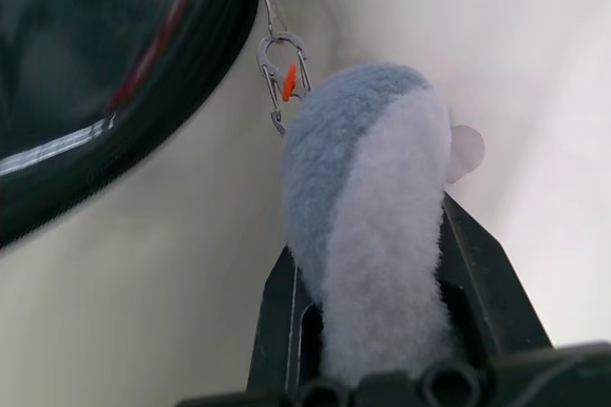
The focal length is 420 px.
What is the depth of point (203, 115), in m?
0.13
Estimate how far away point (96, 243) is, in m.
0.13
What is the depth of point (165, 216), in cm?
12.8
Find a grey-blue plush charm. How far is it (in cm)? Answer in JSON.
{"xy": [363, 219], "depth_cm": 6.1}
